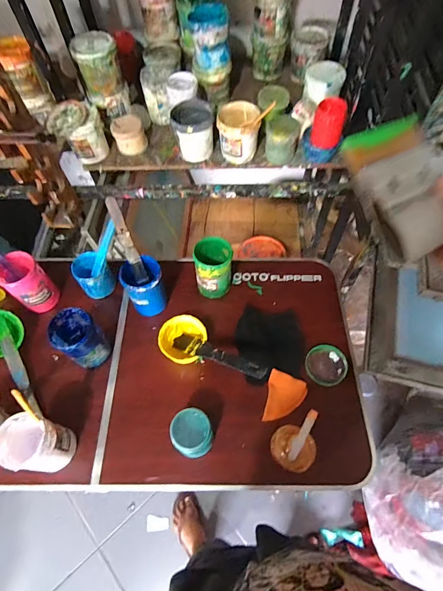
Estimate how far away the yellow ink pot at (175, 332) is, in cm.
83.7
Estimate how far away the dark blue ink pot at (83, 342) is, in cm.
80.9
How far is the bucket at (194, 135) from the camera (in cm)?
102.1
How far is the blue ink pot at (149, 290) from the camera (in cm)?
86.7
